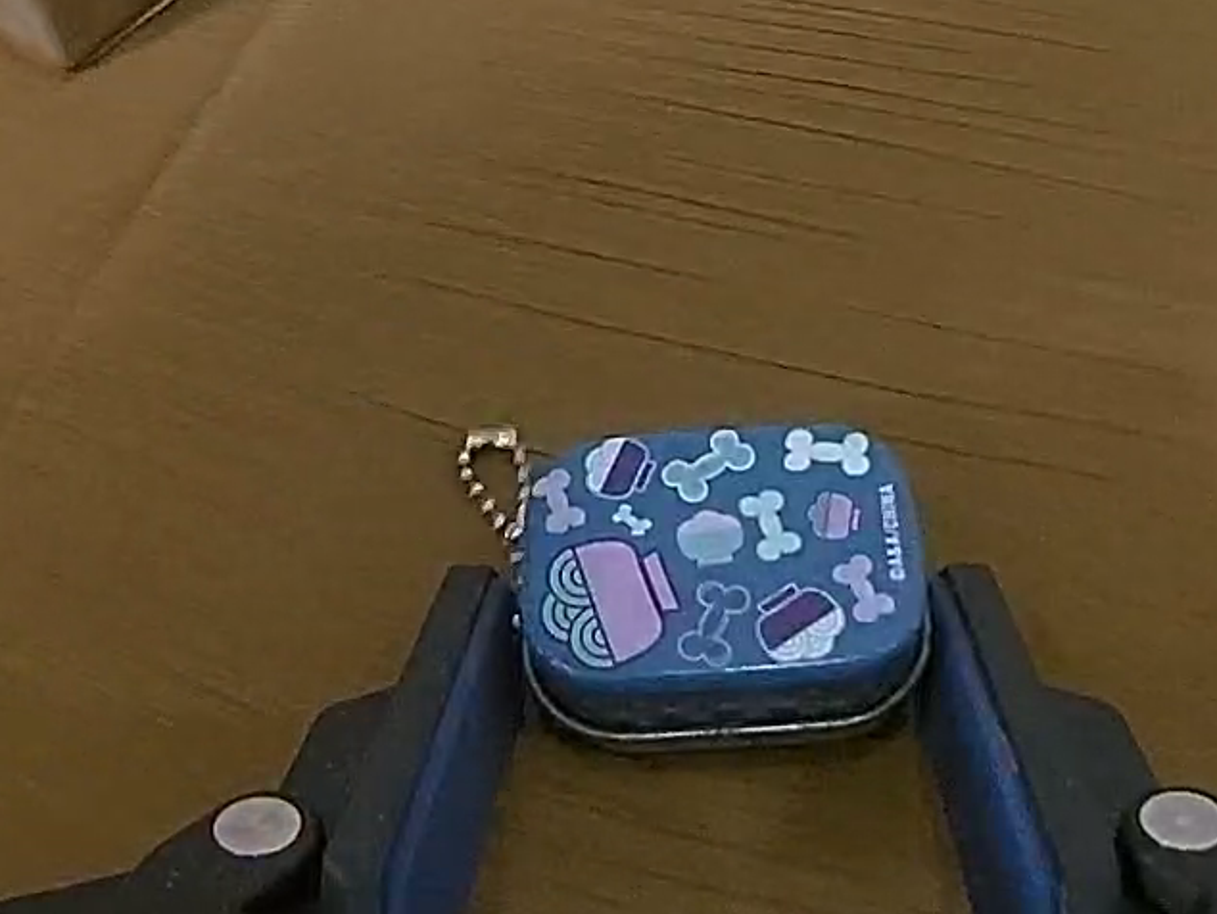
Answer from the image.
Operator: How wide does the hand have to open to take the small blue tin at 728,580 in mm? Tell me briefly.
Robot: The small blue tin at 728,580: about 38mm.
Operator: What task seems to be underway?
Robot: Grasping a small blue tin
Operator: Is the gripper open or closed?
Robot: The gripper is partly open, with its jaws apart.
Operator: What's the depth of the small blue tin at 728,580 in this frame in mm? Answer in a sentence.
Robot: It's roughly 104mm from the lens.
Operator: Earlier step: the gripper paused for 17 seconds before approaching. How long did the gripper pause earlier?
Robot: The gripper paused for 17 seconds.
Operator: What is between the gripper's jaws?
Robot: A blue tin with bone and bowl prints
